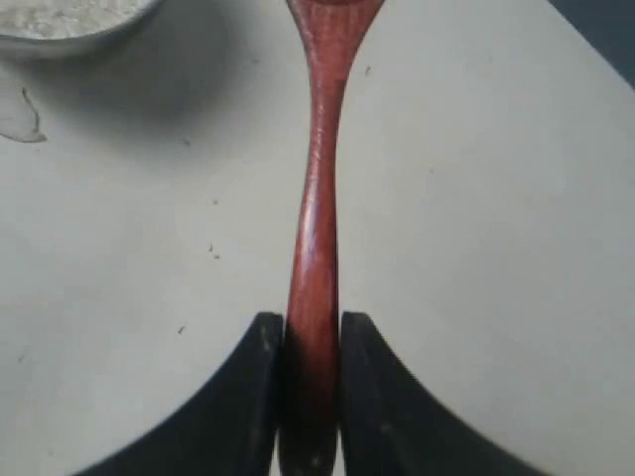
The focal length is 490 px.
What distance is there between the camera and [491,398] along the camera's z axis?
363mm

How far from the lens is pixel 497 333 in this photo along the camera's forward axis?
1.216 ft

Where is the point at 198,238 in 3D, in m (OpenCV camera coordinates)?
(-0.069, 0.012, 0.289)

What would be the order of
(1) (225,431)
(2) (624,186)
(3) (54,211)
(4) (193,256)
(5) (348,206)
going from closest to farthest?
(1) (225,431) → (3) (54,211) → (4) (193,256) → (5) (348,206) → (2) (624,186)

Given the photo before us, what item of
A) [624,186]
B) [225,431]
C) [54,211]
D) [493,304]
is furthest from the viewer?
[624,186]

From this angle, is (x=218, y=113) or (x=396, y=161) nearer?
(x=218, y=113)

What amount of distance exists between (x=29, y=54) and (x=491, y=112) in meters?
0.32

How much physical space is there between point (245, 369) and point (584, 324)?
0.40 m

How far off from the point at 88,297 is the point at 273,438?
0.20m

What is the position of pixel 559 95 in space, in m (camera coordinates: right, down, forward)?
(0.209, -0.105, 0.423)

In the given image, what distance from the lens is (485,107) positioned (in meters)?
0.39

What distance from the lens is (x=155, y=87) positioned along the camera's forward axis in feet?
0.95

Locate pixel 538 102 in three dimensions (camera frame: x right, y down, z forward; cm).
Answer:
(18.6, -9.6, 41.3)

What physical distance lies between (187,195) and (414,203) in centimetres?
16.0

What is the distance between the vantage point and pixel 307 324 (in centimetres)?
10.7

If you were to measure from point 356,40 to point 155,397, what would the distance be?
22.3 centimetres

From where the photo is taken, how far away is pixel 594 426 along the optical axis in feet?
1.32

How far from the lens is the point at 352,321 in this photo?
0.359 ft

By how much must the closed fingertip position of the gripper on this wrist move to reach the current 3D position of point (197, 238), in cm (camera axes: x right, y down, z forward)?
(-6.9, -2.0, 16.9)

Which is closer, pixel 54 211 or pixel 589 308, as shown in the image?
pixel 54 211

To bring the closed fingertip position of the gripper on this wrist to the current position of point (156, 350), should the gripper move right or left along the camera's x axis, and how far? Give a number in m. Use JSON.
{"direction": "left", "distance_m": 0.088}

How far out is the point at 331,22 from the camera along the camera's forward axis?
135 millimetres

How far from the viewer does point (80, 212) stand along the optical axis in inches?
10.49

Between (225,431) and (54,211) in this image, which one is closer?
(225,431)

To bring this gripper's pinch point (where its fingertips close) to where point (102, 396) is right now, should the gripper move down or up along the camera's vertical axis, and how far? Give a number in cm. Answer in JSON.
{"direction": "down", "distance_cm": 6.3}

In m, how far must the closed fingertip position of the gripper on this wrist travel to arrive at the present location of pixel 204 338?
0.18

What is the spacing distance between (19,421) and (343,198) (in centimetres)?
21.9
